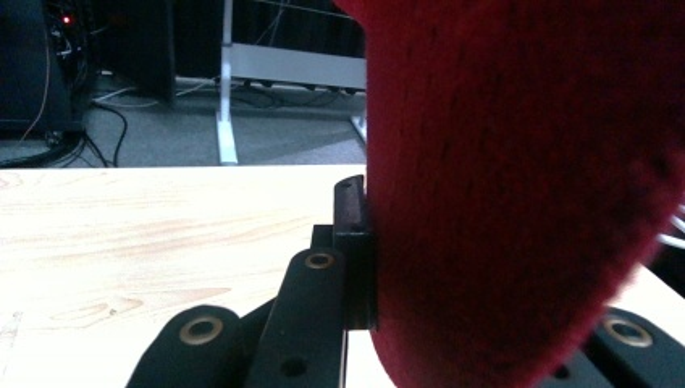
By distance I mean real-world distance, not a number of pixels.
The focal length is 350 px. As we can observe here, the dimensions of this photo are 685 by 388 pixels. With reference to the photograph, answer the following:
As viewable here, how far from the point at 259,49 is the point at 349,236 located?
1597 mm

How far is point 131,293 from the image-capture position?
292mm

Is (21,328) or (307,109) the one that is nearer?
(21,328)

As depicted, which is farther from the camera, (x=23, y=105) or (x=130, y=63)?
(x=130, y=63)

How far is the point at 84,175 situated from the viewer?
386 mm

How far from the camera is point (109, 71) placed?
168.8cm

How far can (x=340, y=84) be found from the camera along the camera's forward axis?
1.748 meters

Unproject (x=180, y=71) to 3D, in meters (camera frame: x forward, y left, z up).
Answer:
(1.762, 0.821, 0.618)

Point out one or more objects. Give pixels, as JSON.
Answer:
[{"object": "red fabric", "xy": [524, 186]}]

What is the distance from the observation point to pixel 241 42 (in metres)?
1.511

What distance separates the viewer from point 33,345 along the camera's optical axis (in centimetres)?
24.6

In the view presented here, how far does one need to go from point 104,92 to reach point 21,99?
0.499 metres

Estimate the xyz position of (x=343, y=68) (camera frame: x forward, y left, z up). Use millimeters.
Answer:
(1689, -3, 605)

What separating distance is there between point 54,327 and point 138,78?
5.225ft

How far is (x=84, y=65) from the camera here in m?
1.442

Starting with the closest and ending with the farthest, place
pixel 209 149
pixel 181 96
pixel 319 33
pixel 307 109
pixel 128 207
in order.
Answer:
pixel 128 207 → pixel 209 149 → pixel 319 33 → pixel 181 96 → pixel 307 109

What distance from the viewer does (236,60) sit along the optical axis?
1.511 meters

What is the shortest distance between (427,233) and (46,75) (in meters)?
1.483
